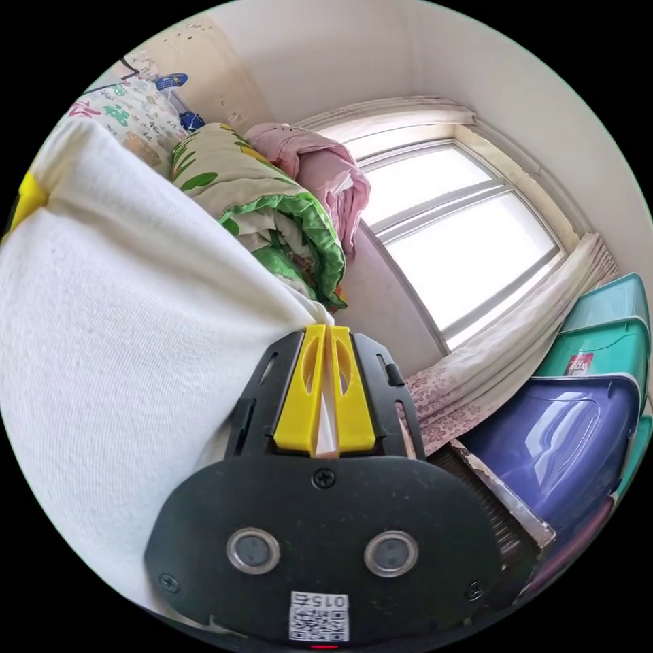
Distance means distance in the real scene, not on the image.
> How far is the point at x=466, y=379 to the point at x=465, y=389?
0.063 m.
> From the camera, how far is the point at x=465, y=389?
0.991 m.
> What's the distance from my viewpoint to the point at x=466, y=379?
0.988 m.
